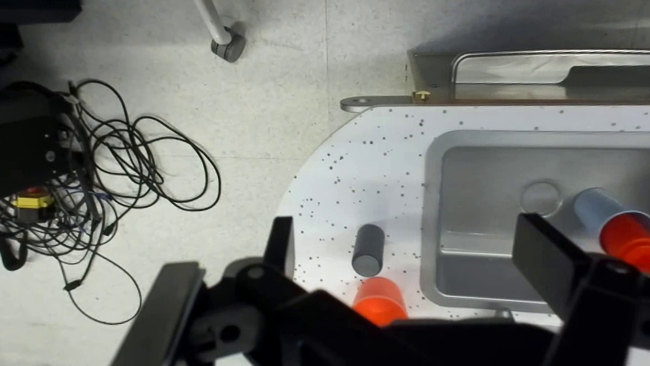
> Under 210 millimeters from the camera, the blue-grey cup at [596, 208]?
Nope.
> Under 940 millimeters from the camera, pixel [53, 326]?
Nope.
> Under 1800 millimeters from the camera, pixel [89, 191]?
Yep.
> Under 1000 millimeters from the camera, pixel [626, 40]?
Yep.
> Under 1000 millimeters from the camera, pixel [310, 4]?
Yep.
> Under 300 millimeters from the camera, pixel [453, 23]?
Nope.
> Say which is more distant from the camera: pixel [570, 55] or pixel [359, 15].
Pixel [359, 15].
> How far is the blue-grey cup at [596, 208] away from pixel [453, 23] in millimetres?
Roughly 556 millimeters.
